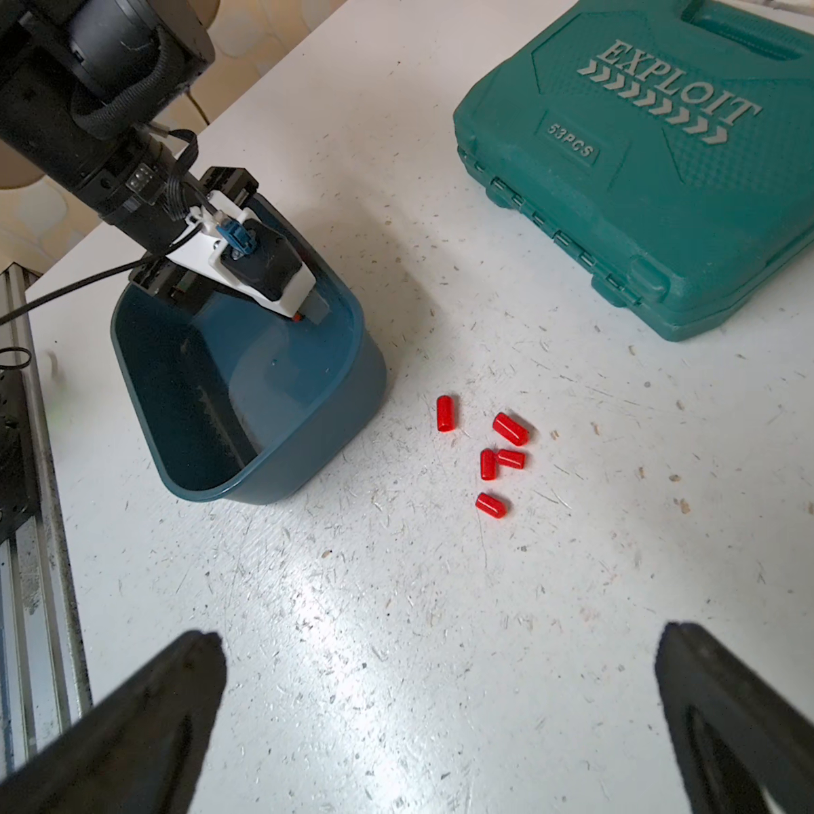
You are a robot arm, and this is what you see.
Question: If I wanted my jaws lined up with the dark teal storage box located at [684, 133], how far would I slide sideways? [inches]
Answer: right: 5.8

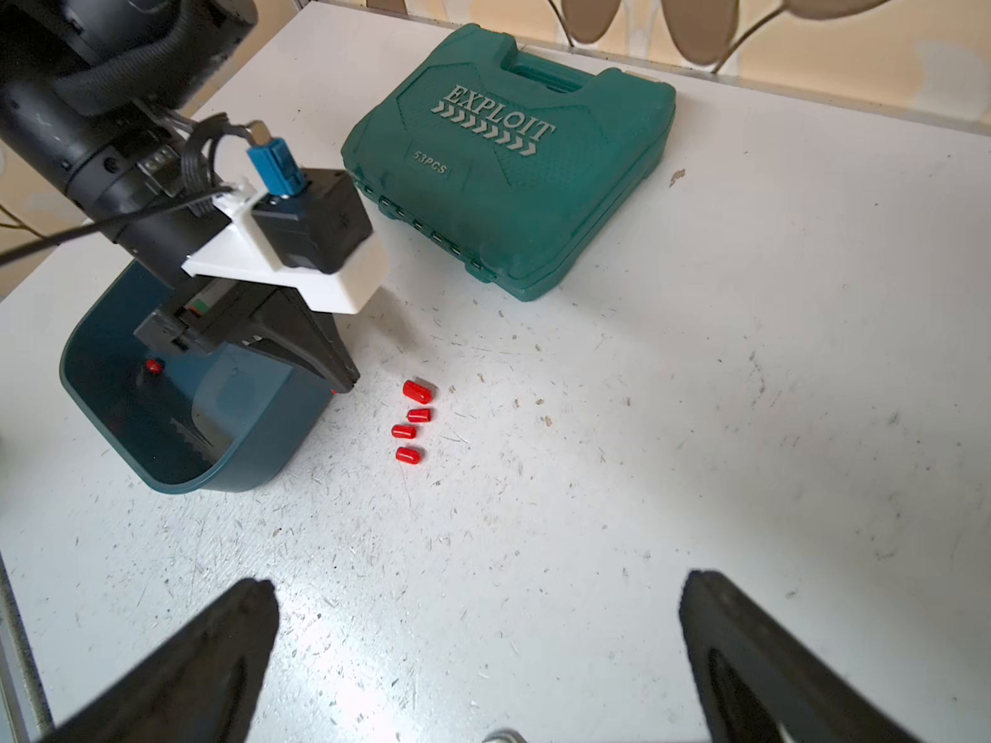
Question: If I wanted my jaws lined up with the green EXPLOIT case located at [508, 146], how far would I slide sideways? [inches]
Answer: right: 1.1

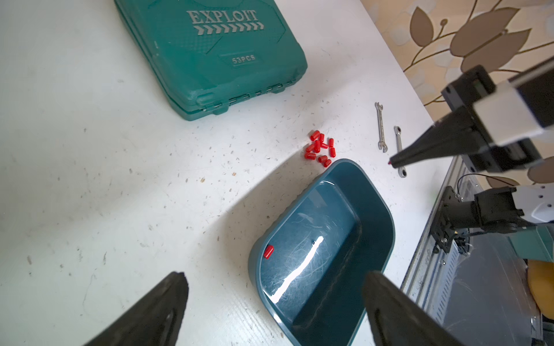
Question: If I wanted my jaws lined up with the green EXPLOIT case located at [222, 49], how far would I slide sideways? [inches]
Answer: left: 2.9

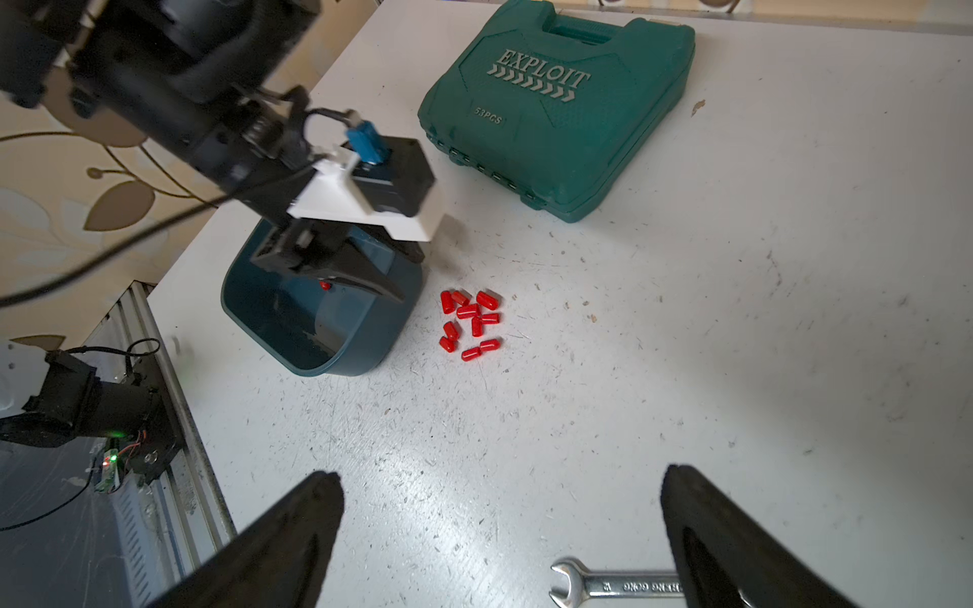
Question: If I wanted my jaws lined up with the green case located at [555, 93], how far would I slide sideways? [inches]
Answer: right: 2.2

